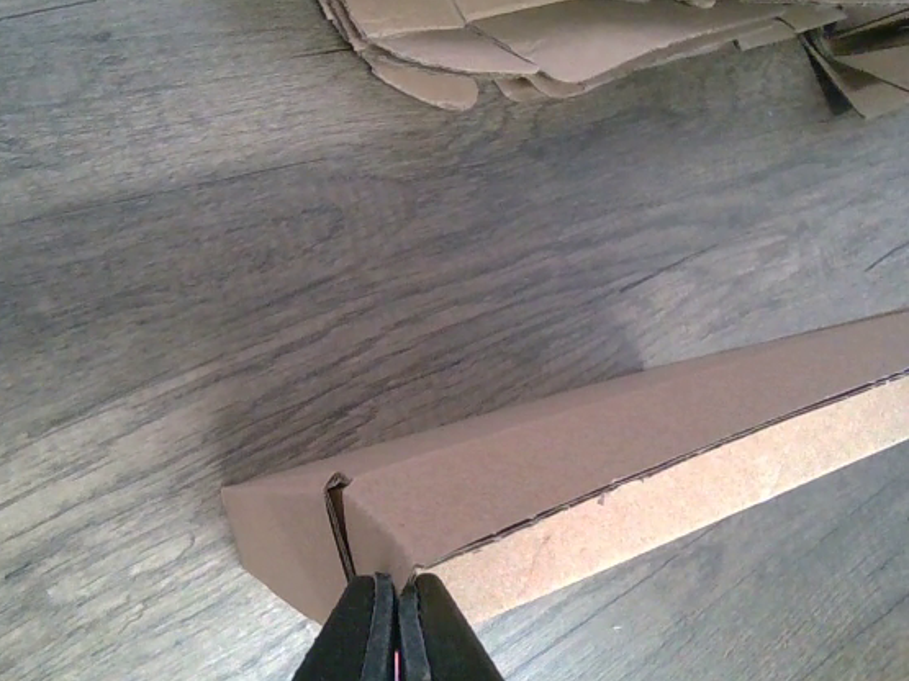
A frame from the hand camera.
[INFO] the box seen at (524, 500) sideways correction (m): right: 0.023
